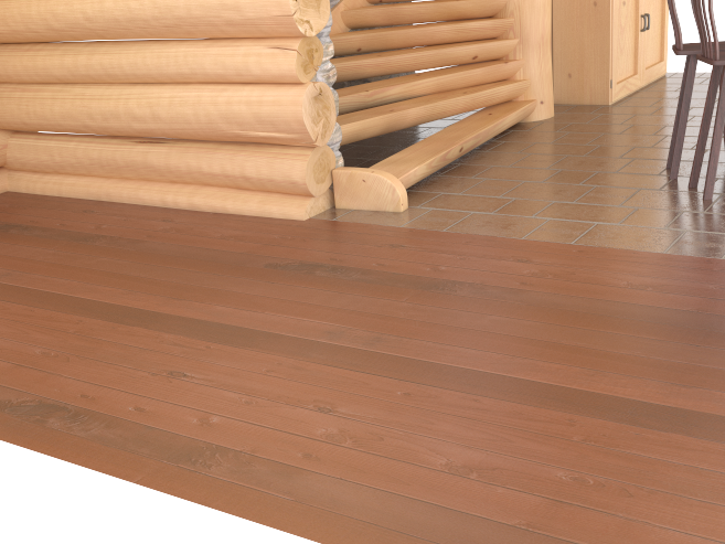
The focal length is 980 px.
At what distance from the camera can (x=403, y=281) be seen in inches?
206

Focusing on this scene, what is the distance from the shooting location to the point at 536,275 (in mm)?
5158

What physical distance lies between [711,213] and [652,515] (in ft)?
10.9

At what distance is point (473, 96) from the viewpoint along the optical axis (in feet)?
27.2

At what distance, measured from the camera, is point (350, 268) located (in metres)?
5.50

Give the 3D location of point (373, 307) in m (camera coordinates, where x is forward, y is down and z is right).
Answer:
(4.90, 0.18, 0.05)

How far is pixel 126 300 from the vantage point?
17.3 ft

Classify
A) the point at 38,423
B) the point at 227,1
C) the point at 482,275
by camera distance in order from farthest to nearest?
the point at 227,1, the point at 482,275, the point at 38,423

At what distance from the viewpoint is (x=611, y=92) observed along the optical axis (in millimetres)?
9472

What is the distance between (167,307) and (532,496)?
2.57m

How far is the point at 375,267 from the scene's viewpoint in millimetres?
5479

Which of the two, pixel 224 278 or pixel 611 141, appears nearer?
pixel 224 278

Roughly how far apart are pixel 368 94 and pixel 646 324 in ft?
13.2

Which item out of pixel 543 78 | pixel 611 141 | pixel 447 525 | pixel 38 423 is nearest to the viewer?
pixel 447 525

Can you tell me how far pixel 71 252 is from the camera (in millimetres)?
6246

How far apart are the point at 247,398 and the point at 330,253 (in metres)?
1.91

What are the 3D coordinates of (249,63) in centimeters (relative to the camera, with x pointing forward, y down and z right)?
(639, -136, -73)

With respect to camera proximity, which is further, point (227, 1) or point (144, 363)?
point (227, 1)

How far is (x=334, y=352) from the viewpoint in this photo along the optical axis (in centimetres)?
441

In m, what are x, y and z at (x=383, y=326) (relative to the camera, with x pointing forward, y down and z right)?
(4.66, 0.26, 0.10)

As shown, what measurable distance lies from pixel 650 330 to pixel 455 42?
16.7ft

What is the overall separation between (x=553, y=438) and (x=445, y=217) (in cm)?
294
